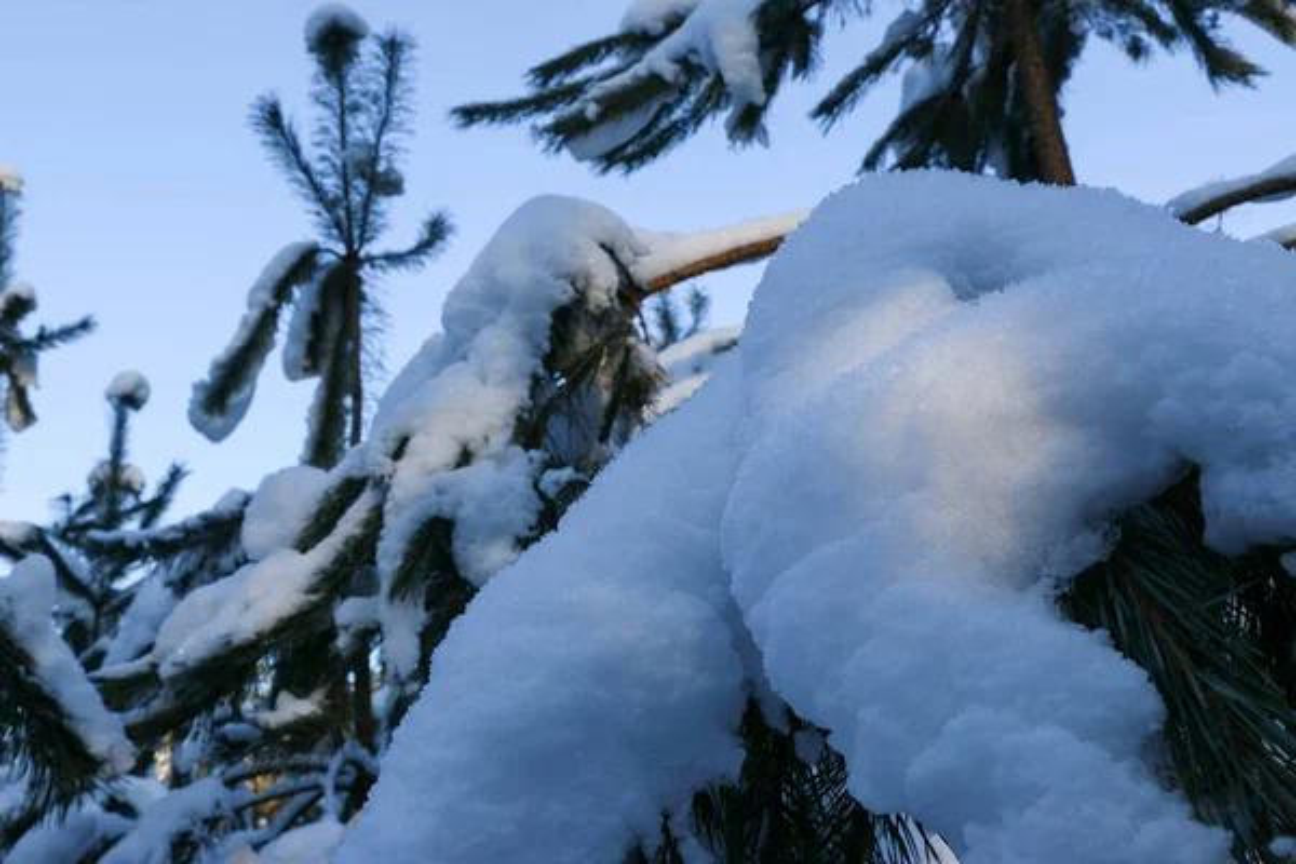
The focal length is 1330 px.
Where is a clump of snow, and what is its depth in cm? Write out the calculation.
Pixel: (482, 396)
Edges: (387, 655), (569, 201)
Size in pixels = √((569 − 387)² + (655 − 201)²) = 489 px
Real size ≈ 45.1 cm
Depth = focal length × real size ÷ size in pixels = 1330 × 45.1 ÷ 489 = 122.7 cm
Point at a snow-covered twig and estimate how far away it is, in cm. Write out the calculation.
Pixel: (711, 251)
Edges: (633, 275), (808, 214)
Size in pixels = √((808 − 633)² + (275 − 214)²) = 185 px
Real size ≈ 18.9 cm
Depth = focal length × real size ÷ size in pixels = 1330 × 18.9 ÷ 185 = 135.9 cm
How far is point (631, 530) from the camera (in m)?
0.782
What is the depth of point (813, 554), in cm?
66.5
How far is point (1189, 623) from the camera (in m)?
0.635
